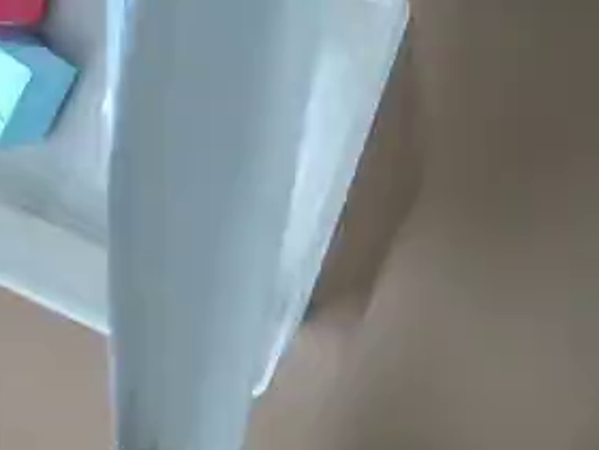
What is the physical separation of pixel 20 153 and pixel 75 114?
0.056 m

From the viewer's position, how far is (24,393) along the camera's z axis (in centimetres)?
62.8

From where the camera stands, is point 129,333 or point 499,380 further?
point 499,380

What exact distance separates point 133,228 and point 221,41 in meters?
0.053

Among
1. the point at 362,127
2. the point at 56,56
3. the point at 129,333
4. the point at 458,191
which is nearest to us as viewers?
the point at 129,333

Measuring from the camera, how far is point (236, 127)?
0.666 ft

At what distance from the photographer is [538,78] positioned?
1.610ft

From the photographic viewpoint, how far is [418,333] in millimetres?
537

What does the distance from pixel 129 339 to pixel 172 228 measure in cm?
3.1

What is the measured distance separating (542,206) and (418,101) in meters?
0.094

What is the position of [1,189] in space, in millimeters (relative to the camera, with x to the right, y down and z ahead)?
(-222, -26, 596)

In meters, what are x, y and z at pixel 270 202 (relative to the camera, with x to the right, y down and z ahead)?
(-0.009, -0.006, 0.234)

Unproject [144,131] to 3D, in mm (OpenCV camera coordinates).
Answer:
(-30, -18, 159)

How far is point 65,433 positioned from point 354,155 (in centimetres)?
33.3

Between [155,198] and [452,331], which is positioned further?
[452,331]

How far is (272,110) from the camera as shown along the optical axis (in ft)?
0.731

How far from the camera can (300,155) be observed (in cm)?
53.2

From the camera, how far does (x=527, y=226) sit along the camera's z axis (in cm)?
50.8

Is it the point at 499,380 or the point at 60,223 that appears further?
the point at 60,223

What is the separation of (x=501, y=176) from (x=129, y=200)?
1.252 ft

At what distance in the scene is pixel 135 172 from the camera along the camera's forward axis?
157 millimetres

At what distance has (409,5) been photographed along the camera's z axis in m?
0.500

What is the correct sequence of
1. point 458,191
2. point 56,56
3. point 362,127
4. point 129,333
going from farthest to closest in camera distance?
point 56,56, point 458,191, point 362,127, point 129,333
